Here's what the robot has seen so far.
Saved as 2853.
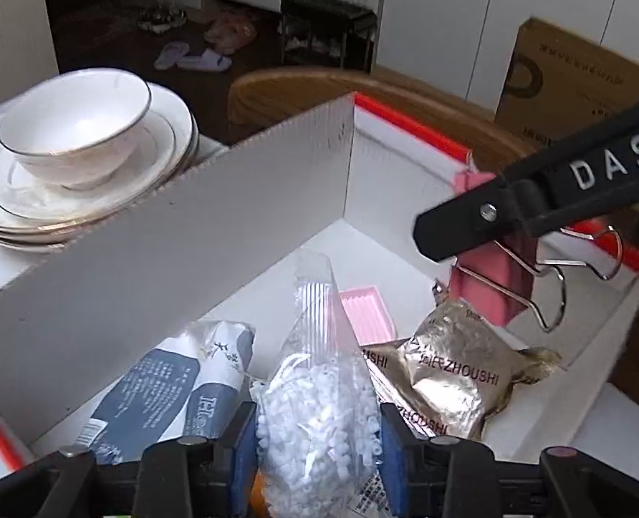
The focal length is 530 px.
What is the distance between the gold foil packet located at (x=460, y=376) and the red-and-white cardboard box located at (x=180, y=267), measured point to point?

about 167 mm

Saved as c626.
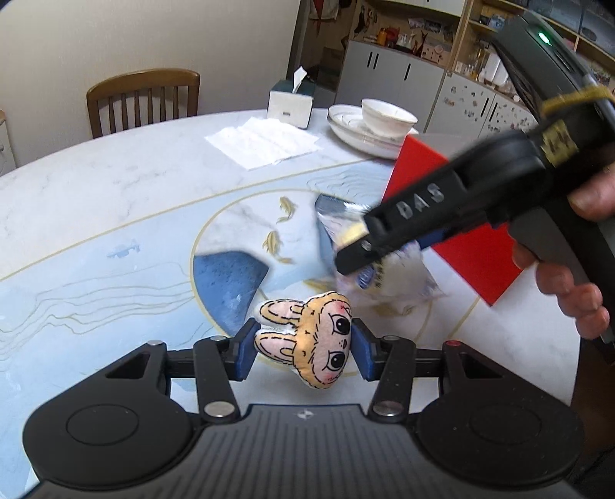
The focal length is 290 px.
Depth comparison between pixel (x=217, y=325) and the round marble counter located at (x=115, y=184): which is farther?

the round marble counter located at (x=115, y=184)

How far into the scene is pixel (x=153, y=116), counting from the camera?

about 959 mm

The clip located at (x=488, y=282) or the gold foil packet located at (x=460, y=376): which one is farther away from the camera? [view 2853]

the gold foil packet

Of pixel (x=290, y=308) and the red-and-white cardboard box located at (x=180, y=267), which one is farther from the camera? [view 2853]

pixel (x=290, y=308)

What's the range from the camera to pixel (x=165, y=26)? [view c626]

about 737 mm

